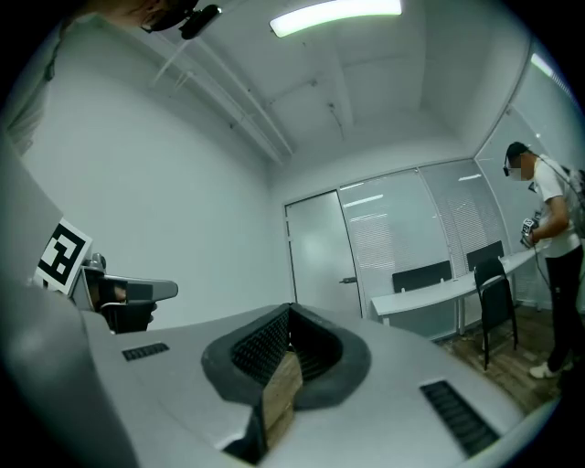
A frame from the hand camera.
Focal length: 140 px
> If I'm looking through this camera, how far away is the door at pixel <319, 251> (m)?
1.97
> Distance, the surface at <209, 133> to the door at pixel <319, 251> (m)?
2.23
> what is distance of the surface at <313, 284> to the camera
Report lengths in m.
1.91
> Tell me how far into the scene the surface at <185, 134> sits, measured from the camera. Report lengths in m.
1.08
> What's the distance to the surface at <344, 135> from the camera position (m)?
2.10
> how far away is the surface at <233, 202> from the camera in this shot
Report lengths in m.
1.64
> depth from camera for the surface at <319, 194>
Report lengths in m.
2.15
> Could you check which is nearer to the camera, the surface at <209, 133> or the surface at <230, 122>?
surface at <209, 133>
